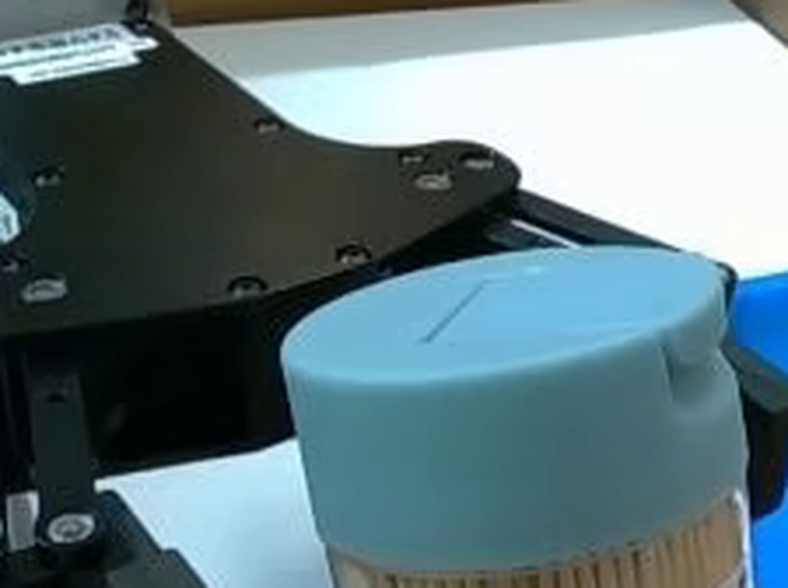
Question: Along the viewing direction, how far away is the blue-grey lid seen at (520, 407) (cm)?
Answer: 12.5 cm

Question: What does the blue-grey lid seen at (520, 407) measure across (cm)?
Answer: 4.3 cm

